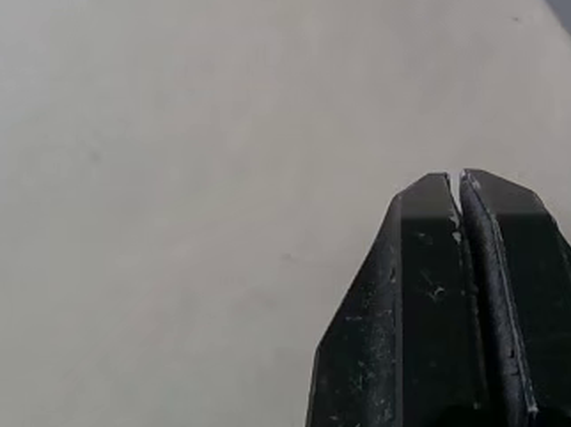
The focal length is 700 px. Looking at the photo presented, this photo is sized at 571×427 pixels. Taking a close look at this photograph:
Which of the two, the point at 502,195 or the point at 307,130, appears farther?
the point at 307,130

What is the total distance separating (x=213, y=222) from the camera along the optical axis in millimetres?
113

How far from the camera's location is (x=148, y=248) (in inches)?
4.43

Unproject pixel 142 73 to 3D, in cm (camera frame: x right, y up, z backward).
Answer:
(-2.4, 2.4, -12.3)

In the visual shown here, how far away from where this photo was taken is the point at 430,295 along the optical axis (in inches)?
2.65

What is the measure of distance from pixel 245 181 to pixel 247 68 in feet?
0.07

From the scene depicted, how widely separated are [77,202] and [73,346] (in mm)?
22

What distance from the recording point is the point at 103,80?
123 millimetres

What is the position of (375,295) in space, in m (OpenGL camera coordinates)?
(0.009, -0.008, -0.070)

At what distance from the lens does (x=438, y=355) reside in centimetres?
6.3

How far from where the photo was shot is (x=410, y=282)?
2.69 inches

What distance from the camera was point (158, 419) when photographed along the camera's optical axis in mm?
103

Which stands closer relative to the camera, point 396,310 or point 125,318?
point 396,310

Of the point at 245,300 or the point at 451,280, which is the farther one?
the point at 245,300

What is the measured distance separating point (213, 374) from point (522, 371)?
0.179 feet

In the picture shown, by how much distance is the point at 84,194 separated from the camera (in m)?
0.12

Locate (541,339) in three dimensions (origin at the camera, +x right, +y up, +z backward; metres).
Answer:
(0.023, -0.011, -0.062)

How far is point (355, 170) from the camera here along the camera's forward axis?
0.11 meters

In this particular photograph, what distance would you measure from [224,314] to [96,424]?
2.2 centimetres

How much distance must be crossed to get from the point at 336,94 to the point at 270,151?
15mm

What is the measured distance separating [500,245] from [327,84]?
58 millimetres
